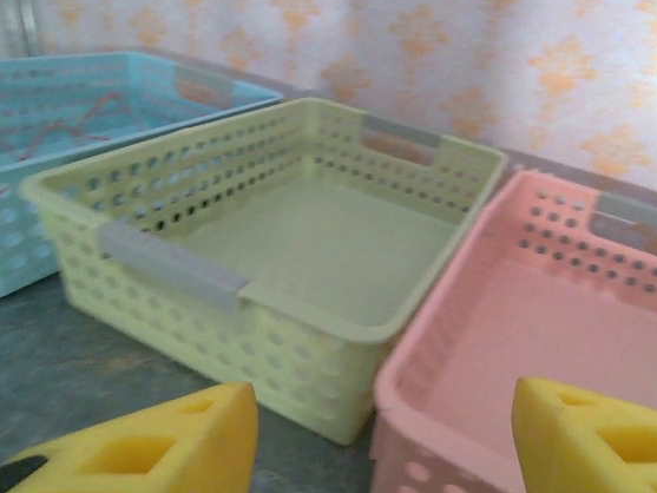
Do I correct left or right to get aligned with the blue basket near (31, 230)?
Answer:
left
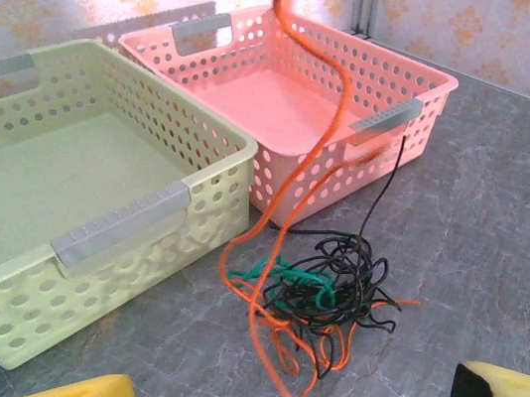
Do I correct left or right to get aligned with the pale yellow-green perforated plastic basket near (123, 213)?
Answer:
left
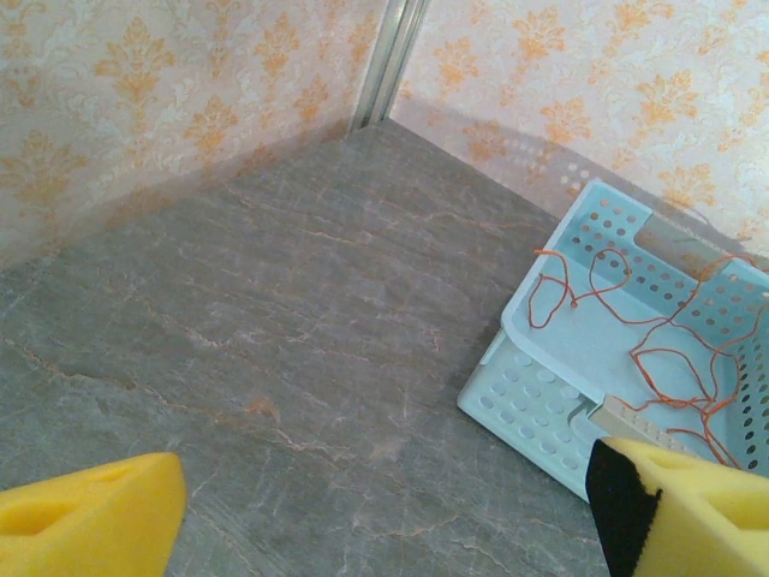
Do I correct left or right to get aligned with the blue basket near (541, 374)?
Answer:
right
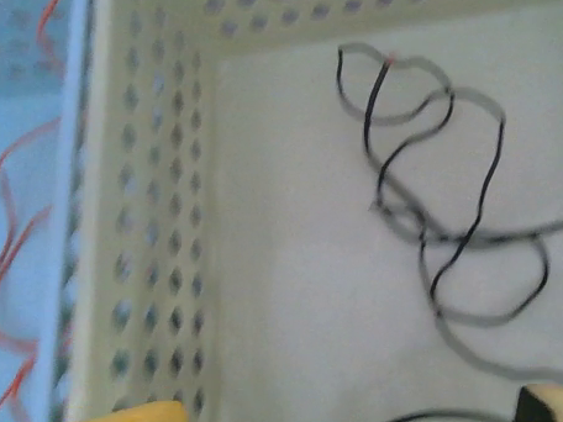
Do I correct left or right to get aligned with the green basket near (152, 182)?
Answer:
left
